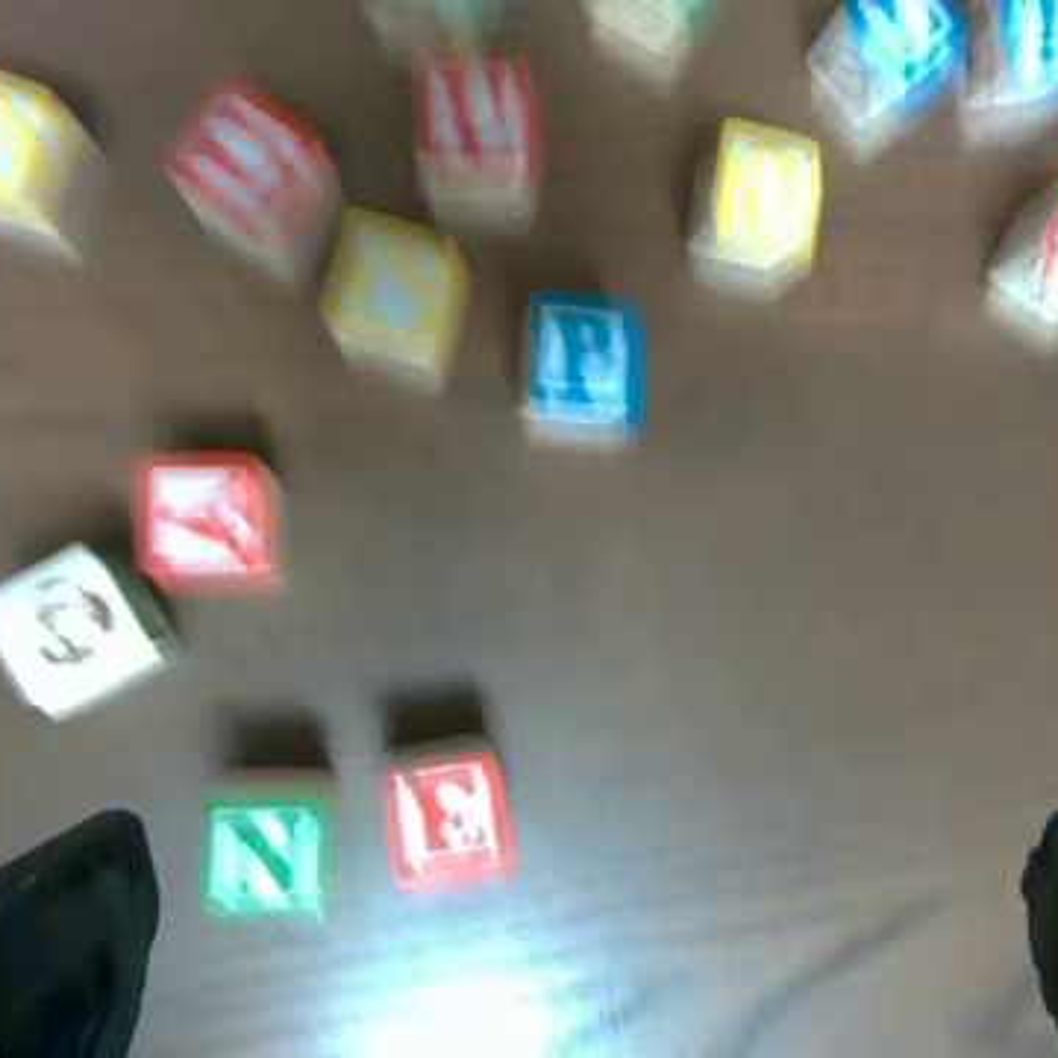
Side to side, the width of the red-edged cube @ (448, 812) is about 30 mm.
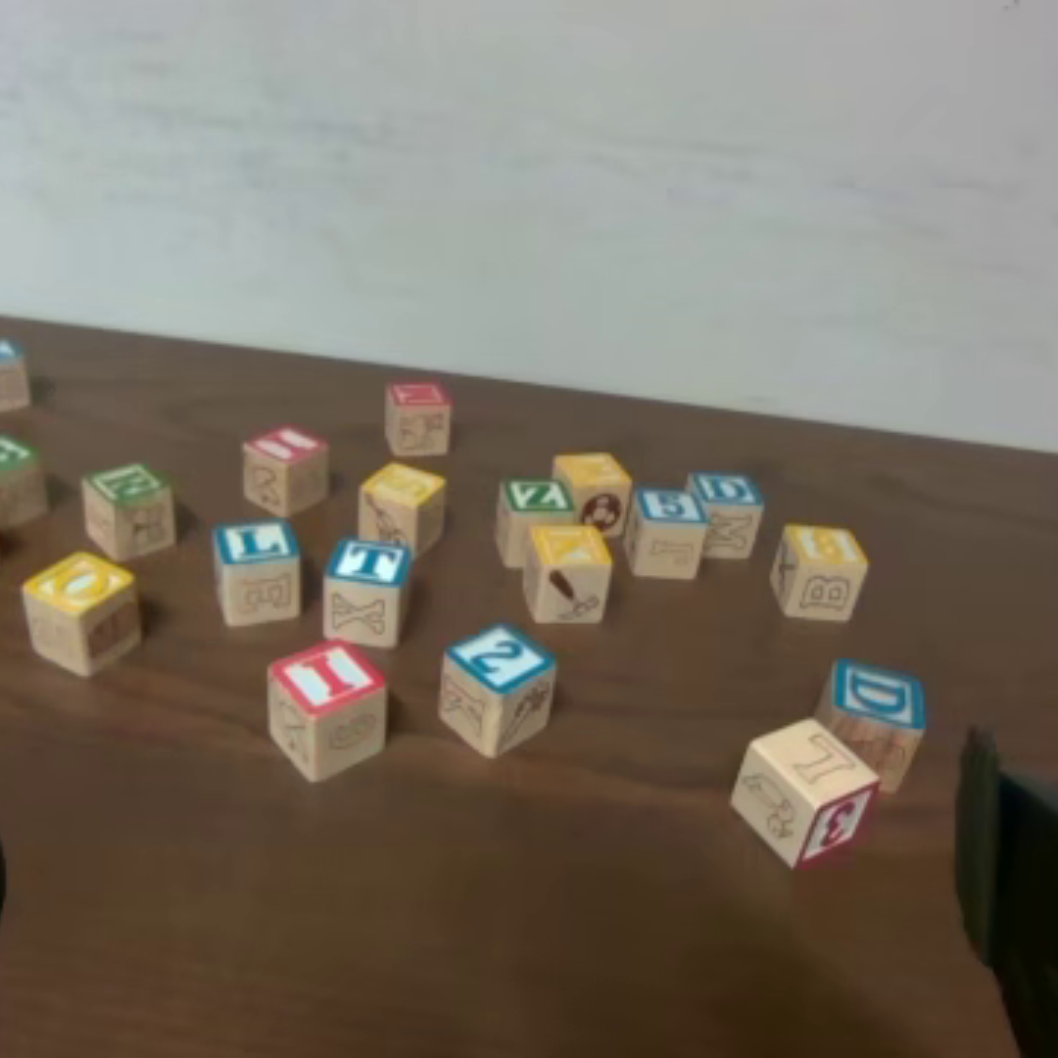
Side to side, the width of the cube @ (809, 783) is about 45 mm.
